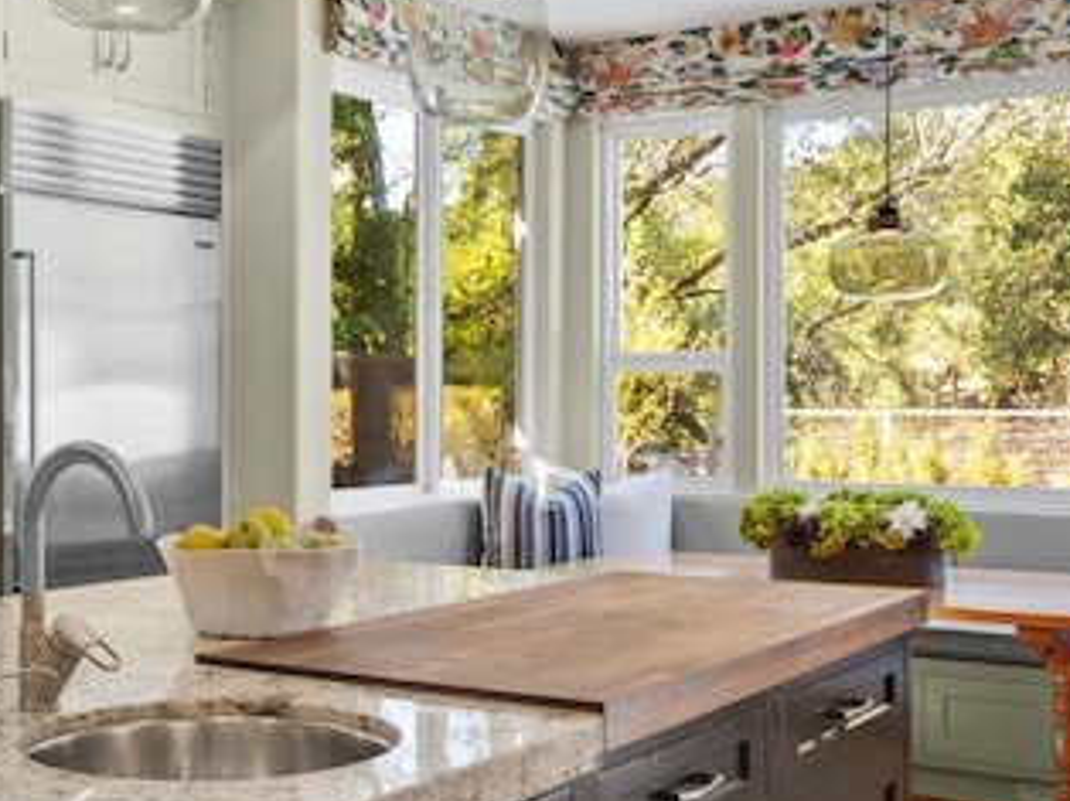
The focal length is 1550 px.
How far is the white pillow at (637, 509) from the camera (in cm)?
540.4
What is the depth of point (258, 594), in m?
2.033
